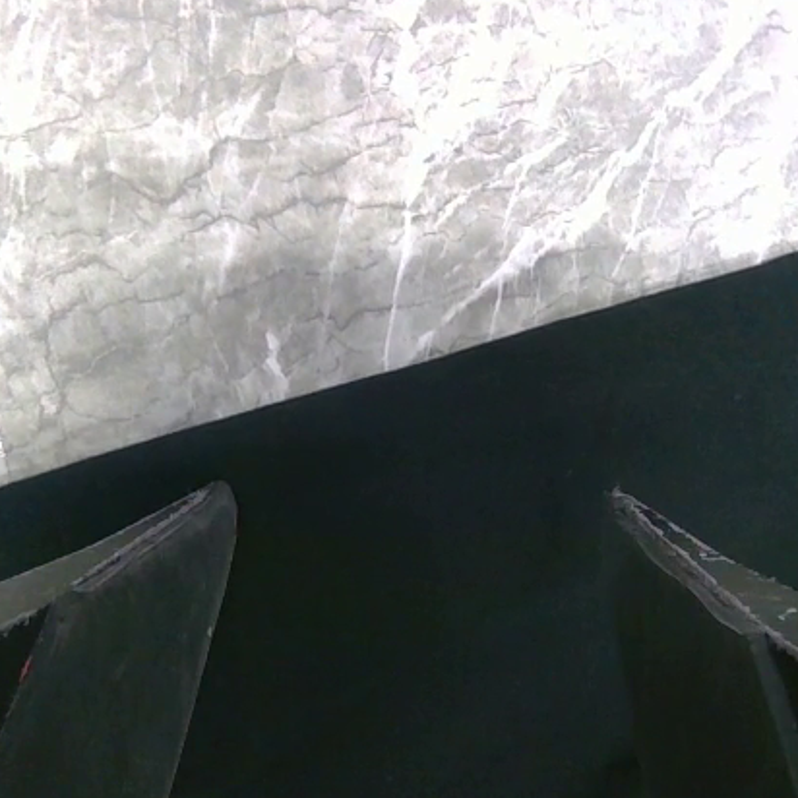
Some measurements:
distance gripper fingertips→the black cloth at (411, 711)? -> Approx. 2.2in.
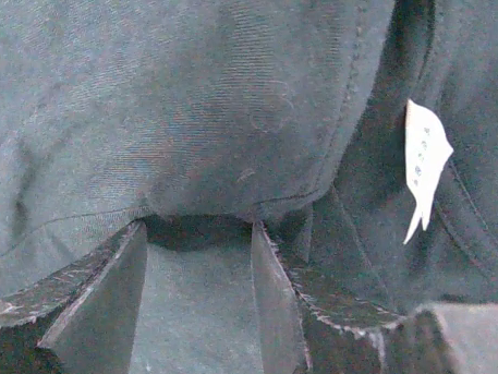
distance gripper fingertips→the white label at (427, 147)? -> Approx. 3.1in.
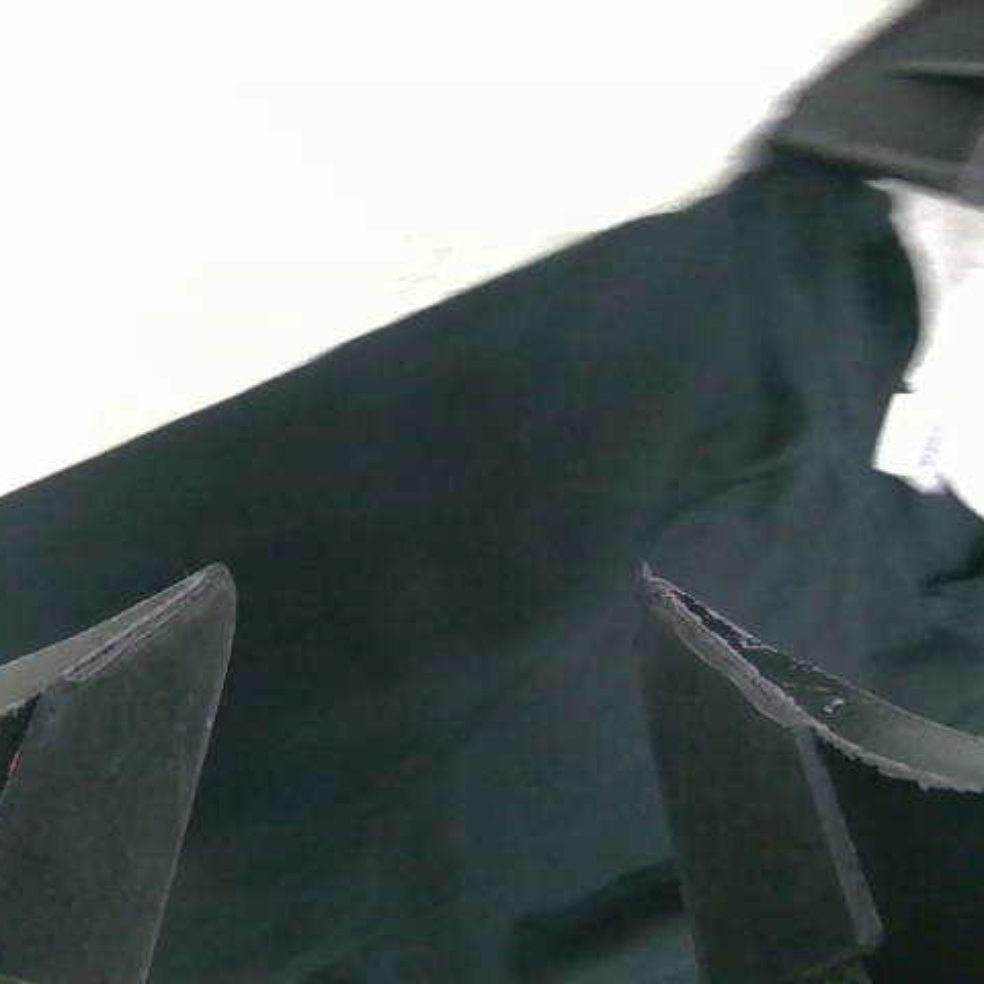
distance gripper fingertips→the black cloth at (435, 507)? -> Approx. 2.3in.
